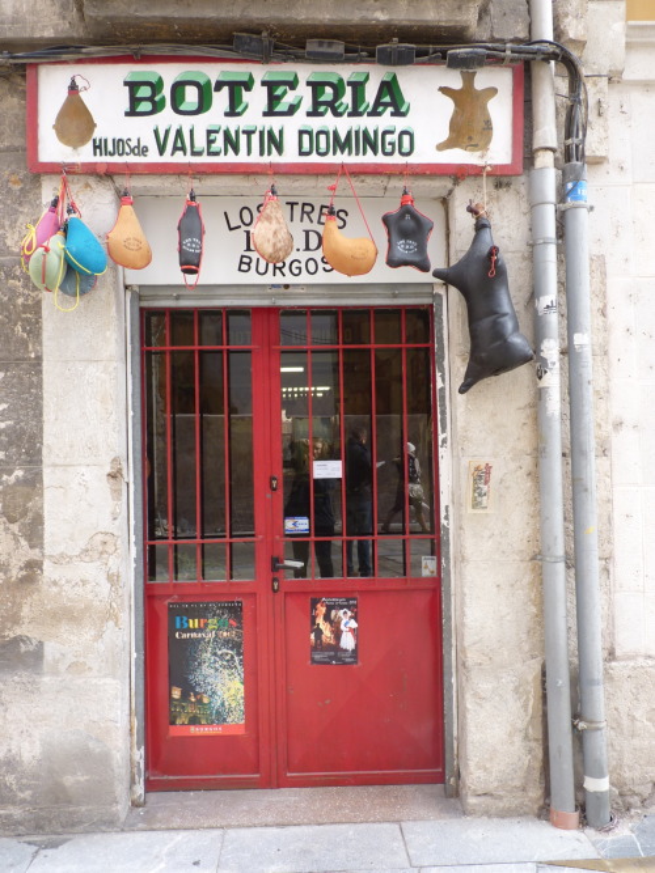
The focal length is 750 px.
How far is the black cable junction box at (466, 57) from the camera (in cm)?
393.8
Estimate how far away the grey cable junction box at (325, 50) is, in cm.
393.0
